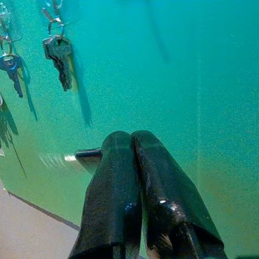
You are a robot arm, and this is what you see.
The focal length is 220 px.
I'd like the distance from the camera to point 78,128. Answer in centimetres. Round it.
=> 23 cm
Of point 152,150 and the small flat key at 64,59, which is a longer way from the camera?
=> The small flat key at 64,59
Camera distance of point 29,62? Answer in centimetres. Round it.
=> 23 cm
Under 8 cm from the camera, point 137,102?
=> Nope
